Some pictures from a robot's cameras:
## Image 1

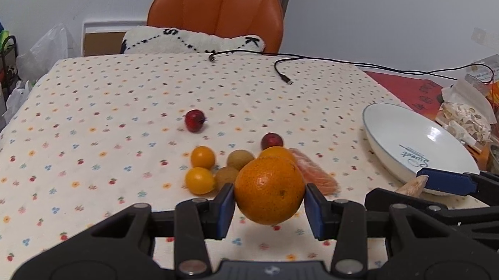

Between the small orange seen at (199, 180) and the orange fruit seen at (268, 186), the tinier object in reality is the small orange.
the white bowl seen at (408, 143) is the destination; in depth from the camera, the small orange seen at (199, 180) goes farther
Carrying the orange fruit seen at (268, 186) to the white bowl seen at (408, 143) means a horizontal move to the right in the frame.
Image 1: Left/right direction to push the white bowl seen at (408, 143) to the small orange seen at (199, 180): left.
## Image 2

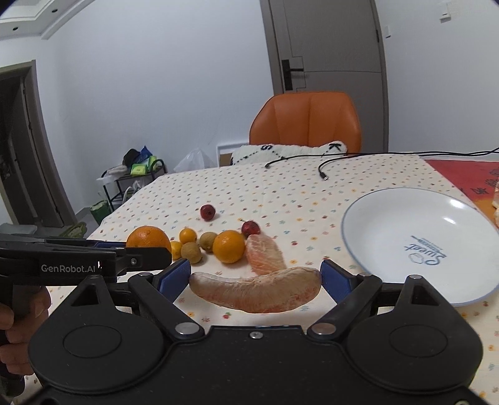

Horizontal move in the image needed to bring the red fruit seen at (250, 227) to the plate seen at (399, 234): right.
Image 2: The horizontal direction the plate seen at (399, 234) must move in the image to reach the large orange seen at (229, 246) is left.
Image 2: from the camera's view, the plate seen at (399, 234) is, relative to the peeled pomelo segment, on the right.
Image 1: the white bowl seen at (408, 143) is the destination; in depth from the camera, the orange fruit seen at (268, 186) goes farther
